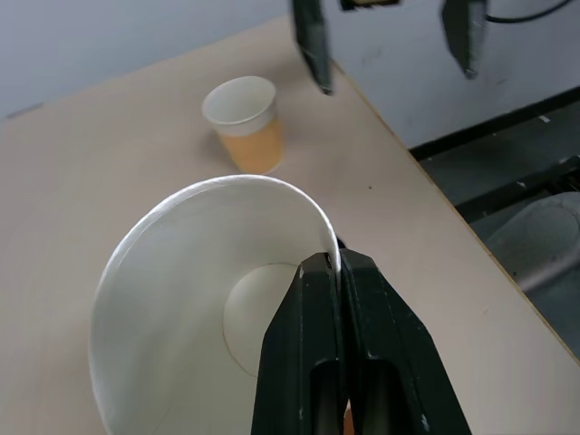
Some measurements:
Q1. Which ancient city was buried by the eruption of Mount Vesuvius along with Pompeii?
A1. Herculaneum

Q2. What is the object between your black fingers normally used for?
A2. It is normally used for holding a drink.

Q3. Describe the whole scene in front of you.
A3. Your black gripper fingers are pinching the rim of a large-looking white cup over a pale tabletop. Another cup, white above and orange-yellow below, stands on the table near the far edge. Two more dark finger-like parts reach in from the top, and the floor is visible beyond the table on the right.

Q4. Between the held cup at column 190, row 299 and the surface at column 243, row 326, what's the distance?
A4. Just about 2.7cm.

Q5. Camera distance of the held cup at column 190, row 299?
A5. Looks like 13.6cm.

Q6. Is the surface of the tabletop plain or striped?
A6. Plain

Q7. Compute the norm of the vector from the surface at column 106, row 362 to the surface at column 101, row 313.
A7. It's about 1.4cm.

